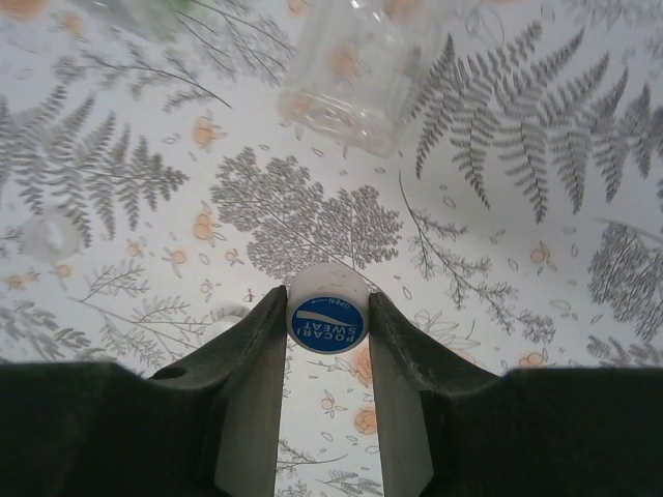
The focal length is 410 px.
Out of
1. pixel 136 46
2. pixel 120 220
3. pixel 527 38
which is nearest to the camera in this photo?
pixel 527 38

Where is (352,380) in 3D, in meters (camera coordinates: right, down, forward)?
(0.012, 0.086, 0.261)

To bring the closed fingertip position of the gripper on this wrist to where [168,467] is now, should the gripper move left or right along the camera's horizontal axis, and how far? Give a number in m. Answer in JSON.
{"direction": "left", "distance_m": 0.019}

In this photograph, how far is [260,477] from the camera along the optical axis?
0.09 meters

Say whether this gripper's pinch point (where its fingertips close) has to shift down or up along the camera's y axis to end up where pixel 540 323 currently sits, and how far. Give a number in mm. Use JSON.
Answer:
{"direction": "down", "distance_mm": 26}

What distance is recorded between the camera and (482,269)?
237mm

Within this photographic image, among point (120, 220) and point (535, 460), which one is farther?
point (120, 220)

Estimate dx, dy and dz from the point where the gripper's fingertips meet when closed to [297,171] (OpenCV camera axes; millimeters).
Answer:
(-20, -65, 96)

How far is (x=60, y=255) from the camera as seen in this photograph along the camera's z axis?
281 mm

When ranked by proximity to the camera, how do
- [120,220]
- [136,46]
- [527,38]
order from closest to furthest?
[527,38]
[136,46]
[120,220]

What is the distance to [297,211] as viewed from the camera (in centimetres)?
24.9

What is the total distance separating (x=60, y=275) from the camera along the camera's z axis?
0.931 ft

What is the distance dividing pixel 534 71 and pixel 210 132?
0.19 meters

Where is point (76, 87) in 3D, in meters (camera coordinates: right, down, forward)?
(-0.166, -0.103, 0.260)

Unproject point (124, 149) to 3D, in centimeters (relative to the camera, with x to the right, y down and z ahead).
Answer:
(-13.5, -6.3, 26.1)

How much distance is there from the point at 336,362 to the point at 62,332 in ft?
0.66

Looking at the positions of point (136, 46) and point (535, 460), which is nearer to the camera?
point (535, 460)

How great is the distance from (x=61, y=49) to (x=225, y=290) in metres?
0.19

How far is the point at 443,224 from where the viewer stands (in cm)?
23.7

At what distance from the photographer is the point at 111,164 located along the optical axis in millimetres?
264

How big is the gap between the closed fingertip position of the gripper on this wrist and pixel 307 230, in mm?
106

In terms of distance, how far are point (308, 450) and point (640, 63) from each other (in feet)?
0.98

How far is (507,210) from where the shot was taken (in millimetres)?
230

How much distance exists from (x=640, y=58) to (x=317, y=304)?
0.700ft

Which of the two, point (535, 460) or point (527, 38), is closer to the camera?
point (535, 460)

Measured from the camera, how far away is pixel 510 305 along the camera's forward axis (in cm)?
23.8

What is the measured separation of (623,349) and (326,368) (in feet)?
0.57
